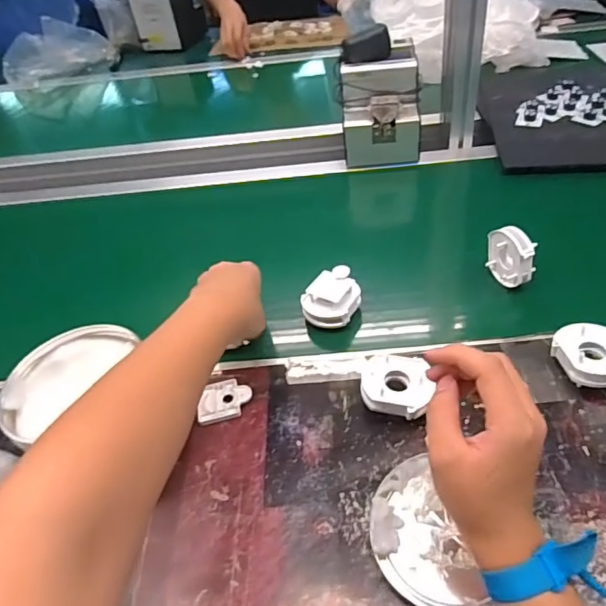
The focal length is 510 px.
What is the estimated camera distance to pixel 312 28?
1.38 meters

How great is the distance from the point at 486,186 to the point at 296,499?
0.69 metres

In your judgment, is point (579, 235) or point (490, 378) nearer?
point (490, 378)

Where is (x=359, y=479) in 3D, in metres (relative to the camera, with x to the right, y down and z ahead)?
(0.052, 0.160, 0.459)

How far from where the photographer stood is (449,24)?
78.3 centimetres

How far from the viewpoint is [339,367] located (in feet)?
1.82

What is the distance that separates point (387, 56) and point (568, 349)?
1.898 feet

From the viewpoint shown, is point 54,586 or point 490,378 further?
point 490,378

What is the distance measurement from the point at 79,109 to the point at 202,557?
1.37m

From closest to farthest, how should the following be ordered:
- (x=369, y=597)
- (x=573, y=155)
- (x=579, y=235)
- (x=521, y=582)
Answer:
(x=521, y=582)
(x=369, y=597)
(x=573, y=155)
(x=579, y=235)

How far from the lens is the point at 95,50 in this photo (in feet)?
4.75

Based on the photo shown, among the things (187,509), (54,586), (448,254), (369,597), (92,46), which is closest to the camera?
(54,586)

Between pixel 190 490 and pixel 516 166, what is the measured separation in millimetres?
664

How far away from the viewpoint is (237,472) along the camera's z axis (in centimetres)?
48.2

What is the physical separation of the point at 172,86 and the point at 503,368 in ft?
4.96

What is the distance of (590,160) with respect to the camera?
78.6 cm

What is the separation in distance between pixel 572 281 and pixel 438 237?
270mm

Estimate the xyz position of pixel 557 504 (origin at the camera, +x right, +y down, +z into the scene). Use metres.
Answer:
(0.215, 0.170, 0.416)

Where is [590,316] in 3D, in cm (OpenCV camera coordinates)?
(56.0, 2.6, 95.2)

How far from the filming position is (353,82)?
803 mm

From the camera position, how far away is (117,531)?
0.27 metres

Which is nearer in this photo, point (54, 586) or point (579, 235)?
point (54, 586)

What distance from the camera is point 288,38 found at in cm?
137.6
